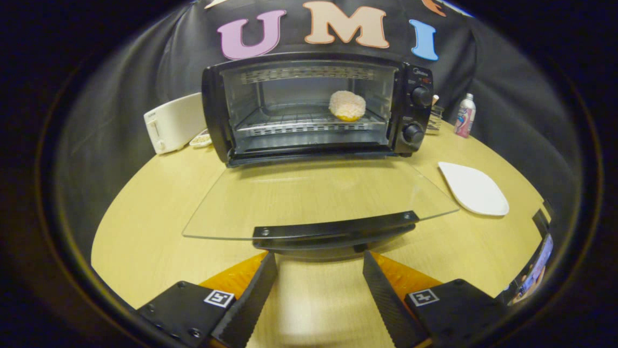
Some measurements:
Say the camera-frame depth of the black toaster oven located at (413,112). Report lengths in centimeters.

around 23 centimeters

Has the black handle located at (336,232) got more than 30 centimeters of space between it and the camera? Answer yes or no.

no

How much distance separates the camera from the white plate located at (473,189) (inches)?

around 8 inches

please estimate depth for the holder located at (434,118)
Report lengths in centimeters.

around 40 centimeters

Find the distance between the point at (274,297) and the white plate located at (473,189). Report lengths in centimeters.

around 34 centimeters

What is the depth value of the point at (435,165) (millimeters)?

around 298 millimeters

